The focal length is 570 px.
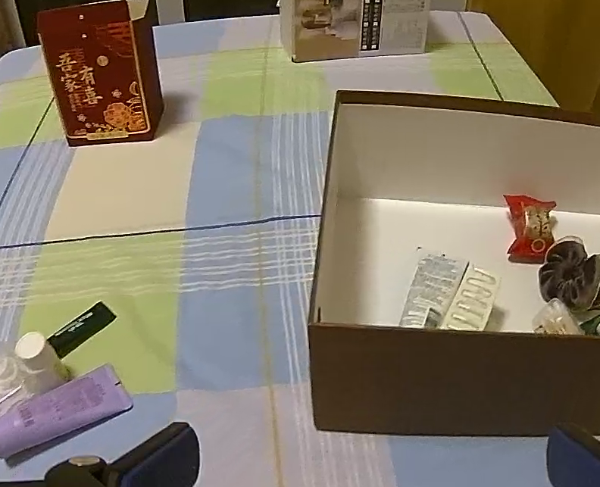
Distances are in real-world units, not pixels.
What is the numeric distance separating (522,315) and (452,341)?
178 mm

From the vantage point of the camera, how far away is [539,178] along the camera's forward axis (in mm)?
491

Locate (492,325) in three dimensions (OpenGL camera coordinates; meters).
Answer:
(0.152, -0.064, -0.426)

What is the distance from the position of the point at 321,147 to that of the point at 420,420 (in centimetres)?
33.6

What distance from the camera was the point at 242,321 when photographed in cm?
44.2

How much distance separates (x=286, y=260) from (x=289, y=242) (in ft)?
0.071

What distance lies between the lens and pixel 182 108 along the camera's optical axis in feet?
2.166

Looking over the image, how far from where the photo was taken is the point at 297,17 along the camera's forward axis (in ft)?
2.223

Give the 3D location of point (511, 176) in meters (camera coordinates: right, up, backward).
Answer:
(0.193, 0.064, -0.493)

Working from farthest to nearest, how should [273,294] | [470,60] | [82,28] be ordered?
1. [470,60]
2. [82,28]
3. [273,294]

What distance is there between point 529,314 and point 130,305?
1.080 feet

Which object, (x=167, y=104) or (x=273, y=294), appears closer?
(x=273, y=294)

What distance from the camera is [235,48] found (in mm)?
763

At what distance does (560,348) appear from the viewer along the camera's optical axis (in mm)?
279

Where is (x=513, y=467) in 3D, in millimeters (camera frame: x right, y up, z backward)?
(142, -151, -341)

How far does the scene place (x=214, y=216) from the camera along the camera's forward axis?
0.527 m

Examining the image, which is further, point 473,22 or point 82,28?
point 473,22

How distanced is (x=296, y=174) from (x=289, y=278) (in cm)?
13.6

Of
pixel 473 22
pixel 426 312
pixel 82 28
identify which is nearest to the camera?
pixel 426 312

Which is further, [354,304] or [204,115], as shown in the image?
[204,115]

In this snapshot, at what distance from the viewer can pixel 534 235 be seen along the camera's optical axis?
463 mm

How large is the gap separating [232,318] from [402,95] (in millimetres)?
229

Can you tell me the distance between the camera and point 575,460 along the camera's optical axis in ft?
0.360
